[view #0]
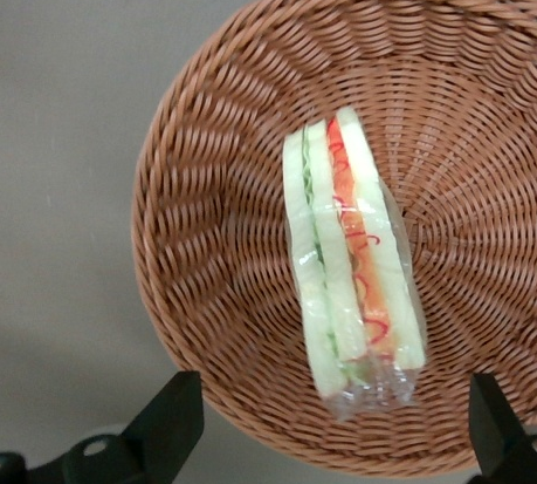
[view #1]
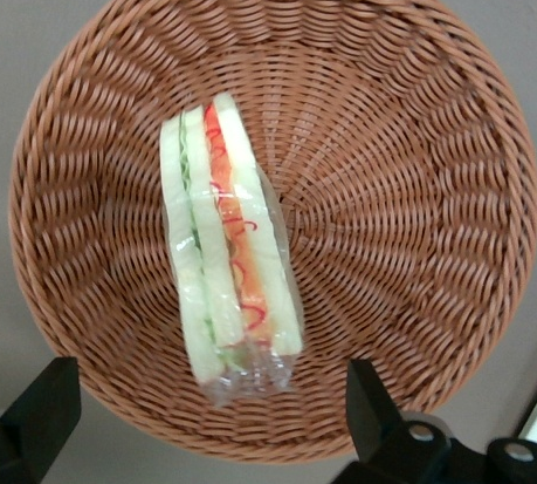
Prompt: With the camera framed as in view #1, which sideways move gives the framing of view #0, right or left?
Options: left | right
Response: left

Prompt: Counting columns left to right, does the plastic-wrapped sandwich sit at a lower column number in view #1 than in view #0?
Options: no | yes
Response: yes

